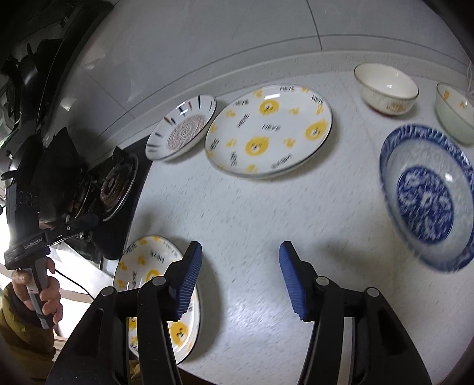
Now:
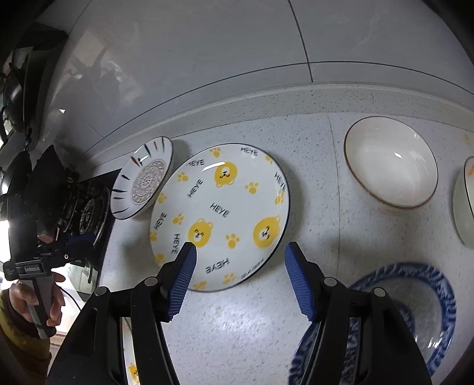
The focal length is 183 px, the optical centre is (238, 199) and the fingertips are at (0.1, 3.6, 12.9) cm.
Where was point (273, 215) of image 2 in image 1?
[318, 120]
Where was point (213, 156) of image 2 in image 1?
[256, 96]
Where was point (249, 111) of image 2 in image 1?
[276, 71]
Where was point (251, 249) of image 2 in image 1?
[306, 143]
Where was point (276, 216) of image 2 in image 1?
[321, 120]
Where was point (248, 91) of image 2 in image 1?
[273, 57]
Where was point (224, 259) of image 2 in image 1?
[287, 155]
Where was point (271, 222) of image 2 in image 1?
[318, 124]
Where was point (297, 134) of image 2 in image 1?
[317, 84]
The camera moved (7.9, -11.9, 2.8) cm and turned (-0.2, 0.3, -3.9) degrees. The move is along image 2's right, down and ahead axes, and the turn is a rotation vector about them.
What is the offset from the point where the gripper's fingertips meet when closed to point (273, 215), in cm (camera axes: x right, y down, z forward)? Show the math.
In image 1: (318, 120)
Lens distortion: too large to triangulate
Depth by eye ≈ 18.8 cm
Right of the camera = (x − centre x) × depth / focal length = (273 − 238) × 18.8 / 183 = 3.6 cm
Down from the camera = (y − centre y) × depth / focal length = (215 − 199) × 18.8 / 183 = 1.6 cm
Offset = (right, down, depth) − fingertips = (3.6, 1.6, 18.8) − (0.1, 3.6, 12.9) = (3.5, -2.0, 5.9) cm
Between the fingers? no
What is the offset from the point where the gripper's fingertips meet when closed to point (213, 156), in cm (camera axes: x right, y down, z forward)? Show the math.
In image 1: (256, 96)
Lens distortion: too large to triangulate
Depth by eye ≈ 25.7 cm
Right of the camera ≈ -3.6 cm
Down from the camera ≈ -6.3 cm
Offset = (right, down, depth) − fingertips = (-3.6, -6.3, 25.7) − (0.1, 3.6, 12.9) = (-3.7, -9.9, 12.8) cm
Between the fingers? no
